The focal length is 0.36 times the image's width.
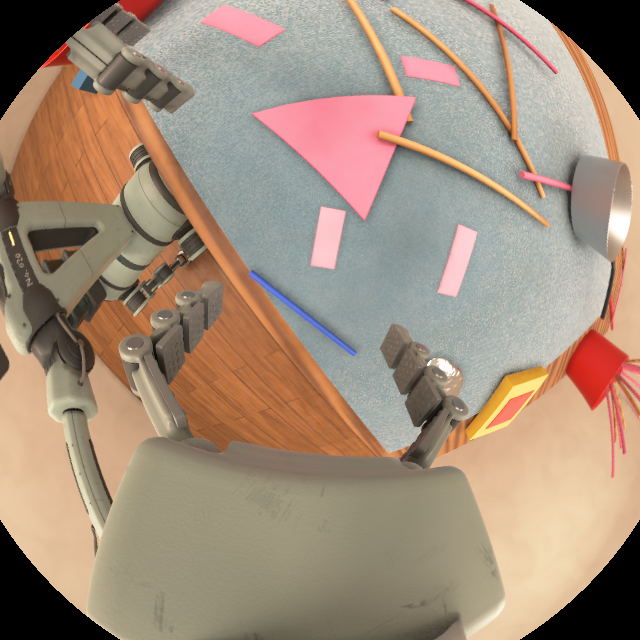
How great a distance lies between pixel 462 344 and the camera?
0.47 m

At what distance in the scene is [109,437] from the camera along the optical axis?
1.17m

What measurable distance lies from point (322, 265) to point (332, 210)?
3.67 inches

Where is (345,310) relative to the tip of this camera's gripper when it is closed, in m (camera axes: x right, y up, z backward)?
(0.056, 0.017, -0.269)

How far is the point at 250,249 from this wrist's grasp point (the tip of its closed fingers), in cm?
26.1

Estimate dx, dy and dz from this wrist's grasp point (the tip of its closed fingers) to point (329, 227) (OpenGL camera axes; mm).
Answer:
(24, 146, -191)

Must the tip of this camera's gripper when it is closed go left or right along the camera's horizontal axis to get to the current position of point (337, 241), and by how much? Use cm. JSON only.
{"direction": "right", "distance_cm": 3.7}

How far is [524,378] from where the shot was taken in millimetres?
510

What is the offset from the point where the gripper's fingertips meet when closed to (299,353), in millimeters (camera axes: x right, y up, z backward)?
(-36, -73, -335)

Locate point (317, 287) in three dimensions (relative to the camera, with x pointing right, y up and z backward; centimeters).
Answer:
(-0.4, 5.7, -39.5)

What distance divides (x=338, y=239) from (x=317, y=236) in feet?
0.11

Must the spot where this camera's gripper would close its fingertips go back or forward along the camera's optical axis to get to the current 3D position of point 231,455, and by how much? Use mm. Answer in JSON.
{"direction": "back", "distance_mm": 110}

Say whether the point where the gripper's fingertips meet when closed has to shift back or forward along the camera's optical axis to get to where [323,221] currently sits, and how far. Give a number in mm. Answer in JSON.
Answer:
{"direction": "forward", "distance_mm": 186}

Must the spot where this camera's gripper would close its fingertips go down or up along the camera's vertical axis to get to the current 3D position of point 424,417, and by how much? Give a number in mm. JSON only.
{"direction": "down", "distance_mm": 49}

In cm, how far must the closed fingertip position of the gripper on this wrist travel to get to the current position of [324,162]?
27.1

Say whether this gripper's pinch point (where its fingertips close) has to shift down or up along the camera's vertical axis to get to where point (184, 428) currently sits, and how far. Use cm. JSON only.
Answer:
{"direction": "down", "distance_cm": 3.4}

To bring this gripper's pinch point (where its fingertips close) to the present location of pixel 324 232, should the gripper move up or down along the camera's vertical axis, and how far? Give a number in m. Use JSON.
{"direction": "up", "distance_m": 0.139}

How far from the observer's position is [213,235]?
35.3 cm

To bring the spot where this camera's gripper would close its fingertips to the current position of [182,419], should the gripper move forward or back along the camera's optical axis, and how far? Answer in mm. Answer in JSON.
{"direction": "back", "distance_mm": 96}

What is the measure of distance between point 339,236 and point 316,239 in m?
0.04
